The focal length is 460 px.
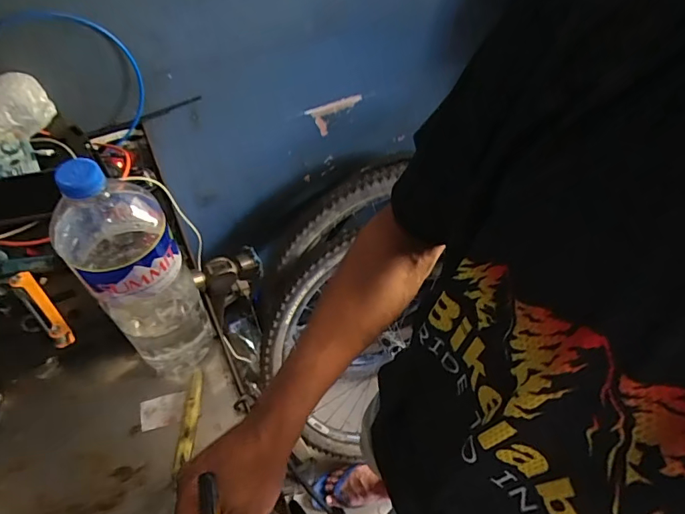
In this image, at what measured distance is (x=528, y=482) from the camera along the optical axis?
0.290 metres

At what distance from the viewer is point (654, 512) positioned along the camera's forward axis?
207 millimetres

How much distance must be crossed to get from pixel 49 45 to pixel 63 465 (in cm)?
57.7

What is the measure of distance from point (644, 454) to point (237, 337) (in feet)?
3.492

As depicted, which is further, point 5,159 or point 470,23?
point 470,23

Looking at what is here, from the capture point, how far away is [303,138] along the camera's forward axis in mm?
1013

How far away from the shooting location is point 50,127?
0.721 m

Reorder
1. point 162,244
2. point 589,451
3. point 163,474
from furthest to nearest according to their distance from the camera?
point 163,474
point 162,244
point 589,451

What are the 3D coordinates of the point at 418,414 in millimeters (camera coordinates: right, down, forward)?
(87, 181, 529)

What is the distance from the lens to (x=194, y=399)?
0.545m

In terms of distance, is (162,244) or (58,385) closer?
(162,244)

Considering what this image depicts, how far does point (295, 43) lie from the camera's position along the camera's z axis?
0.794 metres

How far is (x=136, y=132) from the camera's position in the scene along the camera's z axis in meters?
0.787

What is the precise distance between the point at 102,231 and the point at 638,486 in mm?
450

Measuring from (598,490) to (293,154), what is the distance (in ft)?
2.980

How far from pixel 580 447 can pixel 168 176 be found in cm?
87.7

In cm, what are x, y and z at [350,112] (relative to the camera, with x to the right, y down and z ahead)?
(1.7, -32.1, 102.2)

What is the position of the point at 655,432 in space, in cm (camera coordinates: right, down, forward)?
(14.0, 7.8, 20.5)

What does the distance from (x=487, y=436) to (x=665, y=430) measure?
106 mm

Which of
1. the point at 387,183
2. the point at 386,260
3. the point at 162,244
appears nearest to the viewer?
the point at 162,244

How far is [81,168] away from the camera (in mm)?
341

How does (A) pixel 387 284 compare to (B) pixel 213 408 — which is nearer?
(A) pixel 387 284

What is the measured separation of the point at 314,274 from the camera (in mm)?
1054
